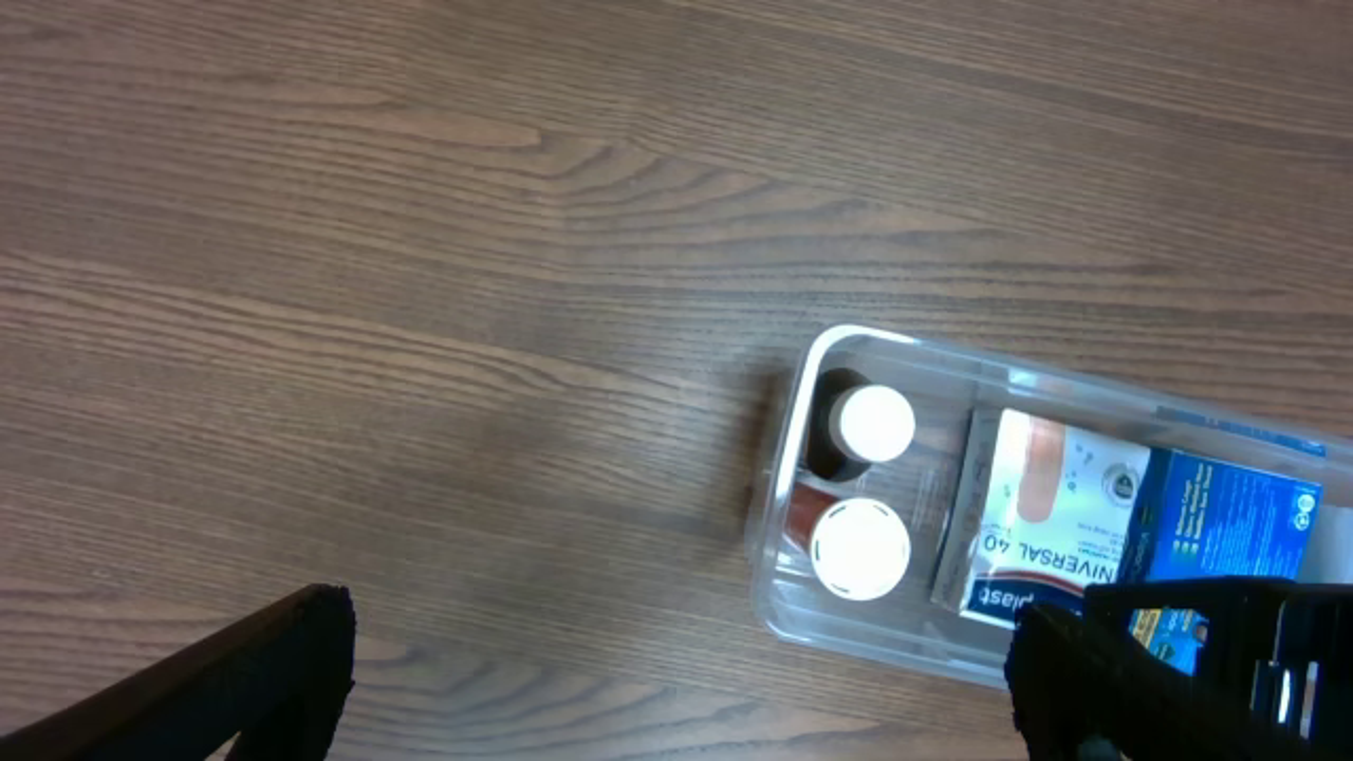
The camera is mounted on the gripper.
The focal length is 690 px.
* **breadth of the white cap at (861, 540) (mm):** 34
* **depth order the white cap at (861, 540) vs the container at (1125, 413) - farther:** container
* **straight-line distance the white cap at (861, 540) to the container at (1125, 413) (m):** 0.159
